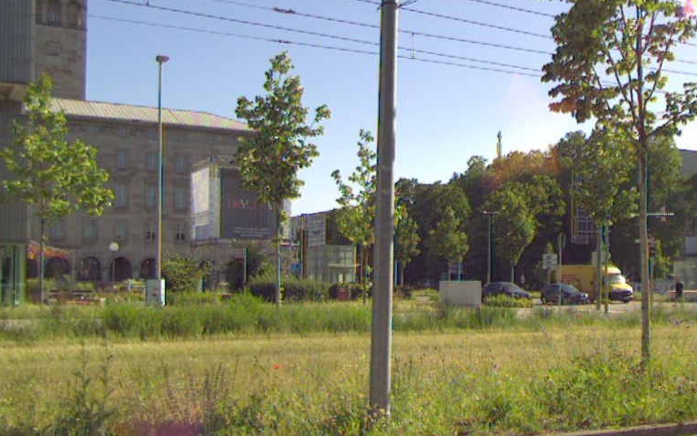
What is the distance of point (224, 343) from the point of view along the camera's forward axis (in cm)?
1349

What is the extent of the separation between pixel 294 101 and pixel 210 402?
42.8 ft

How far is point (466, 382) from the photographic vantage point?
30.4 ft

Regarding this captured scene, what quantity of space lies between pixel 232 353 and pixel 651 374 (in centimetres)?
547

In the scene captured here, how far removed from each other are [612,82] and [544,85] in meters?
0.77

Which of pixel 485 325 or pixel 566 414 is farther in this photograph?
pixel 485 325

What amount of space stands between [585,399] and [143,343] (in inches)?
283

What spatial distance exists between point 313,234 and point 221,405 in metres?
70.6

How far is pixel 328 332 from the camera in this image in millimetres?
16894

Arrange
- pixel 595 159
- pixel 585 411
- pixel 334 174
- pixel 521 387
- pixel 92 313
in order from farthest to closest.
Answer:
pixel 334 174
pixel 595 159
pixel 92 313
pixel 521 387
pixel 585 411

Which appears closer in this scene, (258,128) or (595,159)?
(258,128)

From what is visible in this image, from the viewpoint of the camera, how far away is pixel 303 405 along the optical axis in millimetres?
8349

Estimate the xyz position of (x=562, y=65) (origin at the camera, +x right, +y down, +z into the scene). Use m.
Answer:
(2.46, -1.67, 10.20)

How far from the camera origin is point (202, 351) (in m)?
12.8

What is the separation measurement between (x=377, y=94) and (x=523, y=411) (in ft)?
10.5

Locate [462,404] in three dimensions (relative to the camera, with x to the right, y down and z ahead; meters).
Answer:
(1.08, 1.68, 8.25)

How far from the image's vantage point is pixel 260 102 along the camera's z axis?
65.3 ft

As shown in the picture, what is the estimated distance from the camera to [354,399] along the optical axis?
307 inches

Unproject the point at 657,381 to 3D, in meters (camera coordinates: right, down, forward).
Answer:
(3.37, 1.70, 9.49)

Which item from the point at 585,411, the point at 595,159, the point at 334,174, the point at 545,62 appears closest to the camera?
the point at 585,411

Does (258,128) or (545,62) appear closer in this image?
(545,62)

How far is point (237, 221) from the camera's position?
56.3m

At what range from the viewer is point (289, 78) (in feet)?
63.5
